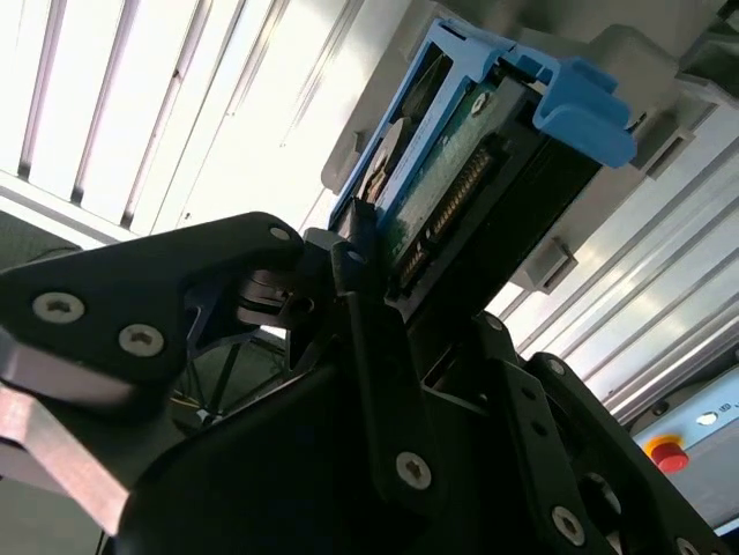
The 3D distance between the disk at [456, 197] and the spot at [23, 413] comes to 9.1 centimetres.
The segment joining the spot at [338, 357] and the spot at [99, 34] has a length of 32.0 centimetres.
From the lens, the disk at [456, 197] is about 10.8 centimetres away.
The actual distance between the spot at [440, 32] and the spot at [628, 323] is close to 34.7 centimetres.
The spot at [338, 357] sits 8.9 centimetres from the camera.
Given the spot at [439, 106] and the spot at [99, 34], the farther one from the lens is the spot at [99, 34].
The z-distance from the camera to the spot at [628, 323] is 41.6 centimetres.
Relative to the camera, the spot at [23, 413] sits at a depth of 6.4 centimetres.
